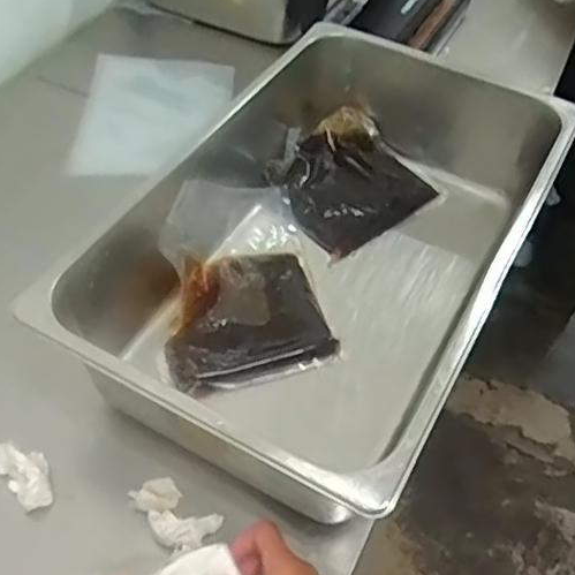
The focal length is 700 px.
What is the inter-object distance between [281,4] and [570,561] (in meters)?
1.234

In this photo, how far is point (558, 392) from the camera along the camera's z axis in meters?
1.897

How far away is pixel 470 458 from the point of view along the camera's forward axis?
1.577 m

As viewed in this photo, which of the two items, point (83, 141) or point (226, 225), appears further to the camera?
point (83, 141)

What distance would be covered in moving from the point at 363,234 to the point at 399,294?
0.093 metres

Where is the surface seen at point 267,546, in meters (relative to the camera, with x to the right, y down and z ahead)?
(-0.014, 0.182, 0.494)

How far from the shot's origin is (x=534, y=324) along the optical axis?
1.888 meters

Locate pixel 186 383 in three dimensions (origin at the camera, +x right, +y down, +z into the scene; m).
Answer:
(-0.096, 0.090, 0.660)

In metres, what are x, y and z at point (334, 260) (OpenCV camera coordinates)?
(0.054, -0.030, 0.788)

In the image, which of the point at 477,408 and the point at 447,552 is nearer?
the point at 447,552

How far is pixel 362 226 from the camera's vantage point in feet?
2.660

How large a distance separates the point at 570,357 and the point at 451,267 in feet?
4.196

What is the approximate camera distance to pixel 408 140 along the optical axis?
0.890m

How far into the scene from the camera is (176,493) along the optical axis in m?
0.600

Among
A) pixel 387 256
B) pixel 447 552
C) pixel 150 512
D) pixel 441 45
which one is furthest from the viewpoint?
pixel 447 552

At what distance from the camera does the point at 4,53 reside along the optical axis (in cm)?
97.8

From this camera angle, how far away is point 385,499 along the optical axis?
0.462 metres

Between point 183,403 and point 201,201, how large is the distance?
0.930 ft

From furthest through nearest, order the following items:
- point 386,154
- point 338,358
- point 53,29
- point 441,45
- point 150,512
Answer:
point 441,45 → point 53,29 → point 386,154 → point 338,358 → point 150,512

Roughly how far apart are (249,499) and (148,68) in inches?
25.72

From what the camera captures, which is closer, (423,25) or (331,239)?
(331,239)

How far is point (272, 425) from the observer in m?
0.659
